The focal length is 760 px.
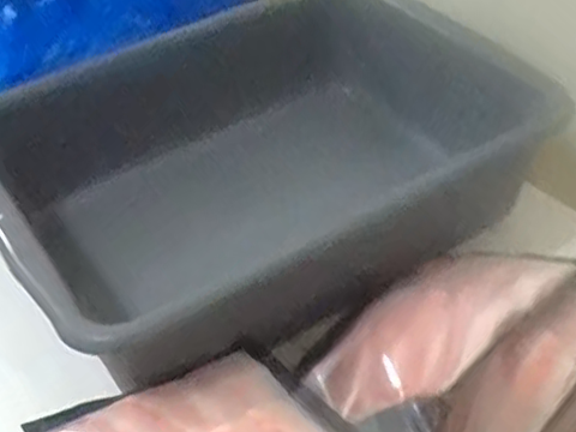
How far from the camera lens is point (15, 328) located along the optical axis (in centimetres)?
93.4

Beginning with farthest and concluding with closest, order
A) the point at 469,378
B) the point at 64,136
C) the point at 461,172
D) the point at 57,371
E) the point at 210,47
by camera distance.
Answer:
1. the point at 57,371
2. the point at 210,47
3. the point at 64,136
4. the point at 461,172
5. the point at 469,378

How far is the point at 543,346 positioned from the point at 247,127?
18.07 inches

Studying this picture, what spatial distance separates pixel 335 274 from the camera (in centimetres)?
68.2

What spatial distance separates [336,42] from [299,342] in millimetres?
421

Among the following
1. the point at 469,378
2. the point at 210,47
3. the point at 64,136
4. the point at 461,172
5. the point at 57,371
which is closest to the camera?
the point at 469,378

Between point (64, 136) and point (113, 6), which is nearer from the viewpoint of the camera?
point (64, 136)

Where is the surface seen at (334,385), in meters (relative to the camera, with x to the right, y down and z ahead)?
(0.036, 0.133, 0.586)

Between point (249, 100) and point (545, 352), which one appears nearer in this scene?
point (545, 352)

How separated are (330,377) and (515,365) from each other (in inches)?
5.56

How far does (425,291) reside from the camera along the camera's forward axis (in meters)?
0.619

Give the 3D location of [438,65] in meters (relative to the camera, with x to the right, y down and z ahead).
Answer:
(0.191, -0.190, 0.974)

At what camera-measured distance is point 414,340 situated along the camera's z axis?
0.584 meters

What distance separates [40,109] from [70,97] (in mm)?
35

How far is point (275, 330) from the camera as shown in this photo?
673 millimetres

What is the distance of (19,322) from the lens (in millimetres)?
931

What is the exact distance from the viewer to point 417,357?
0.571 meters

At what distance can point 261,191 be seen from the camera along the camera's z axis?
894mm

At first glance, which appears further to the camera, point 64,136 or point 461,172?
point 64,136

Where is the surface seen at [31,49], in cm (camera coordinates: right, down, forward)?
(-37.2, -24.1, 111.2)

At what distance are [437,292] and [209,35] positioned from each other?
438 mm

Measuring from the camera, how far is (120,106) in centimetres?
83.0
